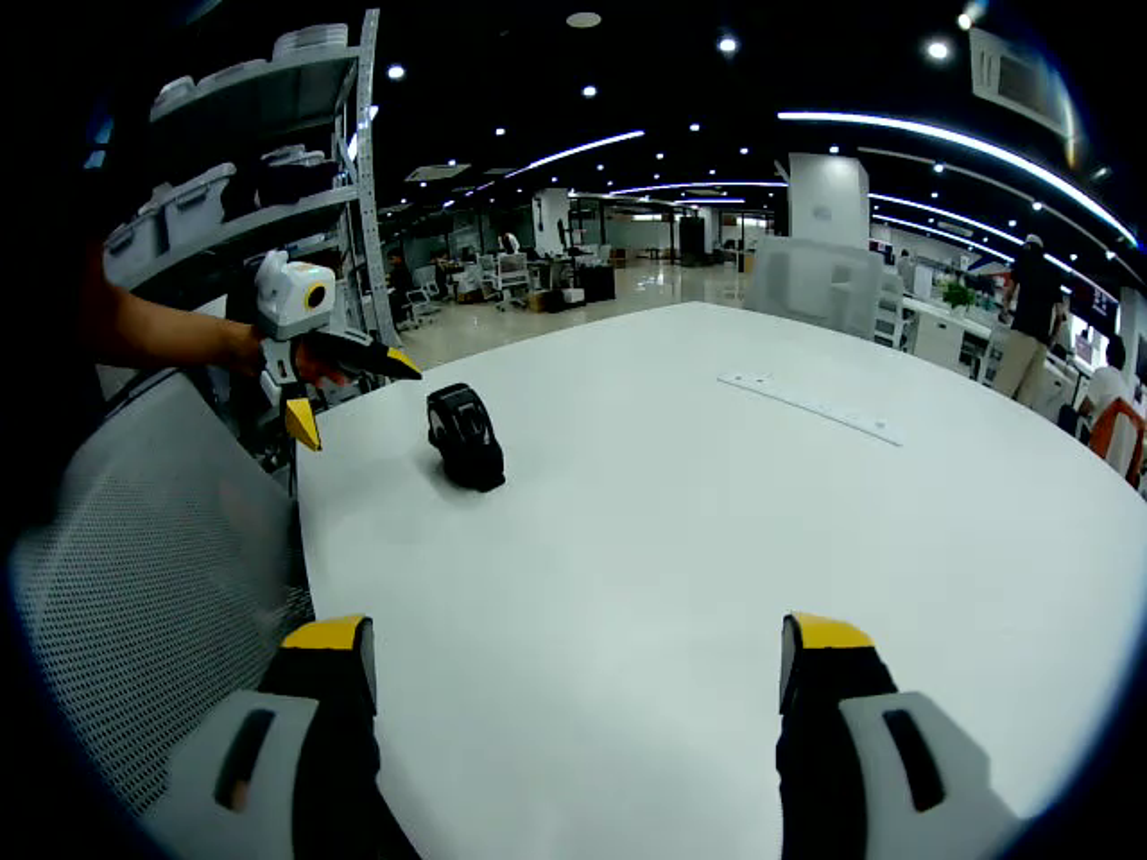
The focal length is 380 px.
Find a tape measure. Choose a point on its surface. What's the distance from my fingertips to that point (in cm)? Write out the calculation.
Where the fingertips would meet: pixel (593, 615), depth ≈ 12.5 cm
Tape measure: pixel (466, 436), depth ≈ 33.8 cm
Ahead = object depth - fingertip depth = 33.8 - 12.5 = 21.3 cm
Right of the fingertips ≈ -11.1 cm
Down from the fingertips ≈ -6.7 cm
Total distance = √(ahead² + right² + down²) = √(21.3² + (-11.1)² + (-6.7)²) = 24.9 cm
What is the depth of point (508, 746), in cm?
14.8
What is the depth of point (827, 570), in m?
0.228
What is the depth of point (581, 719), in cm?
16.2
